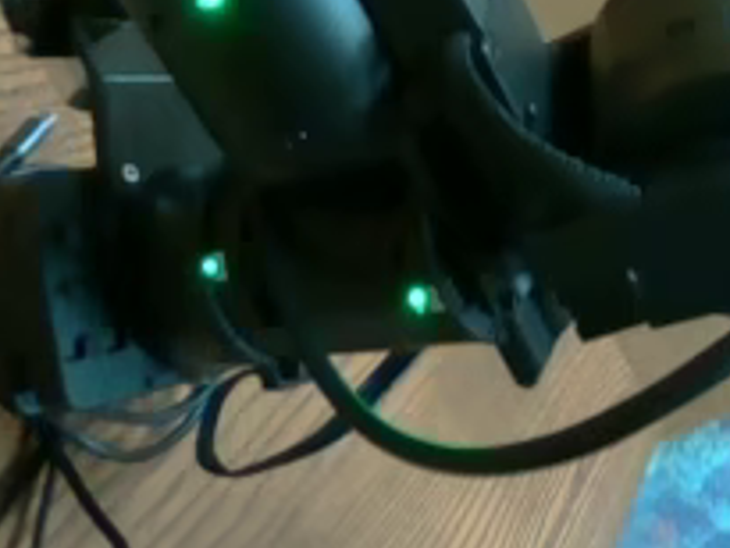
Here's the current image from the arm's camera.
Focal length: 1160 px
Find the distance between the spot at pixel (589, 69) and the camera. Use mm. 274 mm, roughly.
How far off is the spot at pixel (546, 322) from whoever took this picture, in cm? It's 28 cm away.
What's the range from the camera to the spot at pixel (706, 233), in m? It's about 0.24 m away.
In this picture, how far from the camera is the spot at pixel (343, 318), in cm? It's roughly 28 cm from the lens.
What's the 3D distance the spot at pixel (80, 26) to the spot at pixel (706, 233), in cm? I'd say 18 cm.
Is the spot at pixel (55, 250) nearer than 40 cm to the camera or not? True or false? true
